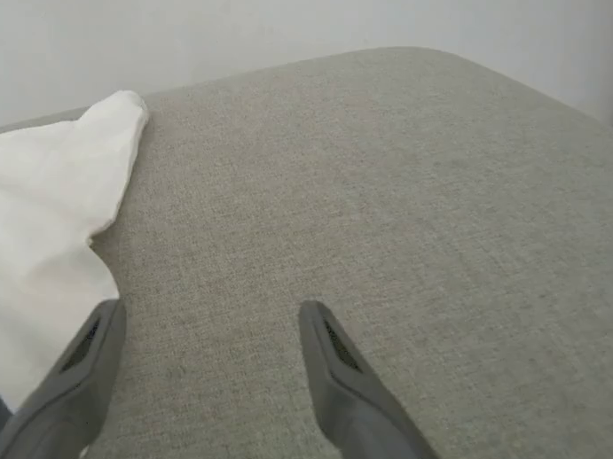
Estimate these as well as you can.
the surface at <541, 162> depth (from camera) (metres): 0.255
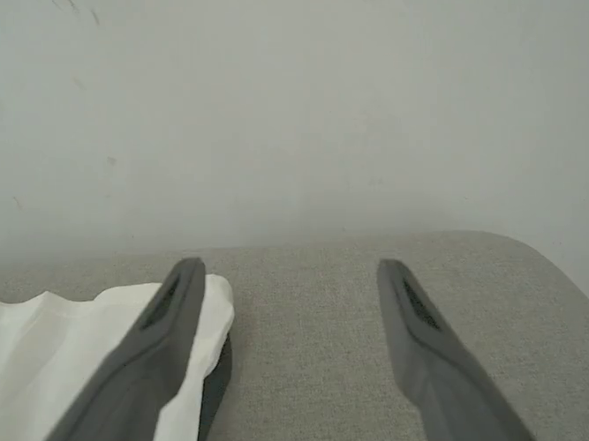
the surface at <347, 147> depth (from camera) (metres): 0.508
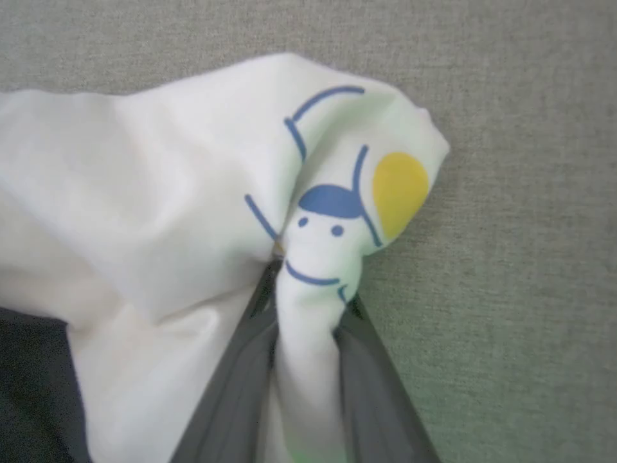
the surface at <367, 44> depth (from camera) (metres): 0.120
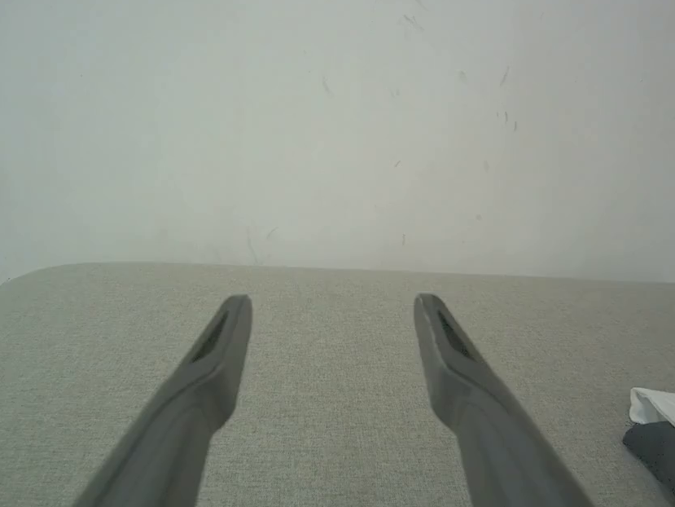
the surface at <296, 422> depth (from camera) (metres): 0.284
